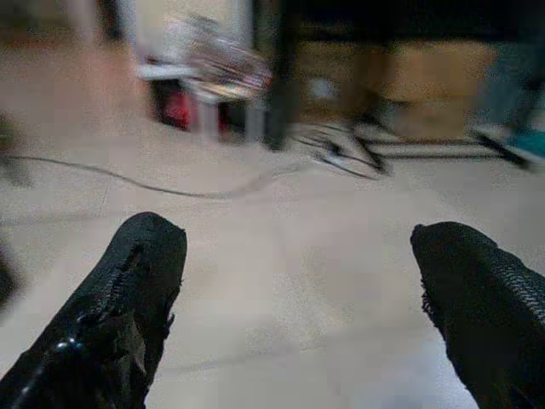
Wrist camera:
The depth of the spot at pixel (x=261, y=280) is 89.1 centimetres.
distance from the spot at pixel (x=285, y=243) to the spot at pixel (x=217, y=359) is roughly 38.3 centimetres
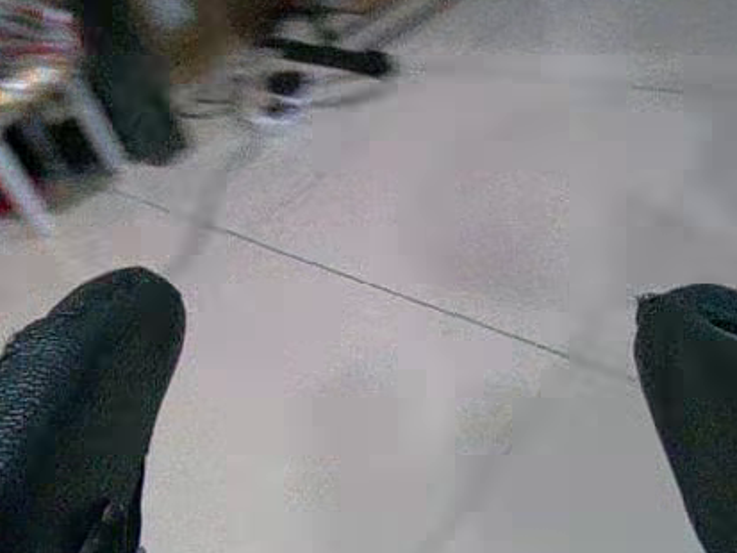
The depth of the spot at pixel (x=496, y=459) is 73.6 centimetres.
distance from the spot at pixel (x=496, y=459) to the spot at pixel (x=696, y=232) is roughly 37.6 centimetres
